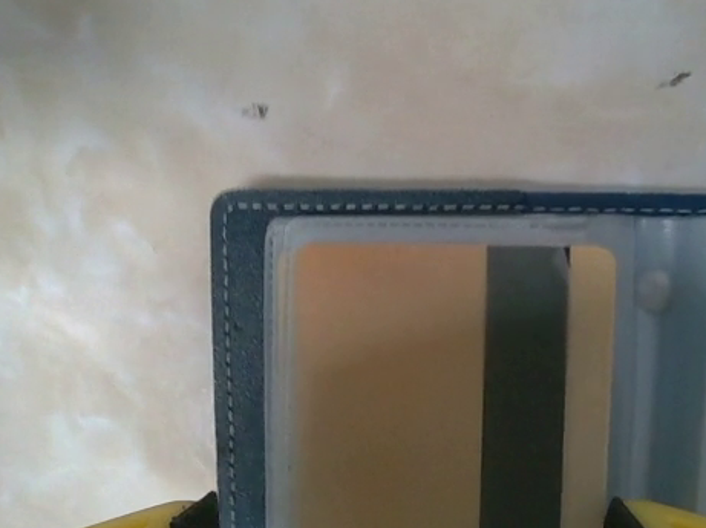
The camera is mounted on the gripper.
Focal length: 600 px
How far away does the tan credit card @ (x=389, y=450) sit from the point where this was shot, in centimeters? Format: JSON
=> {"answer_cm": 9.9}
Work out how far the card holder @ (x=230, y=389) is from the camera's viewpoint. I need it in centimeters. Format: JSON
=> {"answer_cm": 12.5}
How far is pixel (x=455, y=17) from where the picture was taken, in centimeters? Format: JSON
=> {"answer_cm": 11.1}
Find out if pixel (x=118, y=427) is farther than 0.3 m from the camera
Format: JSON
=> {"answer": false}
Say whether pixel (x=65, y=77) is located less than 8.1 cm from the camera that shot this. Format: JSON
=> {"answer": false}
